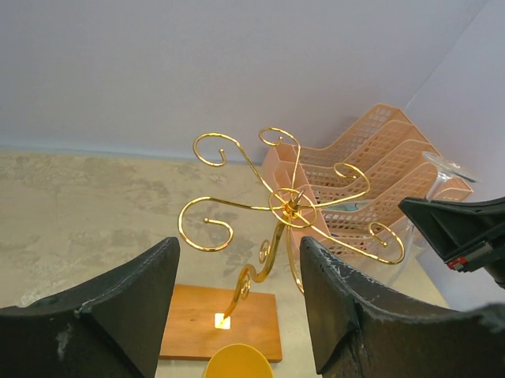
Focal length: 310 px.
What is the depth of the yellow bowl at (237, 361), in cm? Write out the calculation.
Actual size ≈ 6.9 cm
Edges: (209, 360), (267, 360)
Size in pixels = 267 − 209 = 58 px
Depth = focal length × actual size / size in pixels = 310 × 6.9 / 58 = 36.9 cm
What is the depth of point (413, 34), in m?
0.771
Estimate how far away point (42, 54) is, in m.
0.565
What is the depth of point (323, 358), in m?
0.101
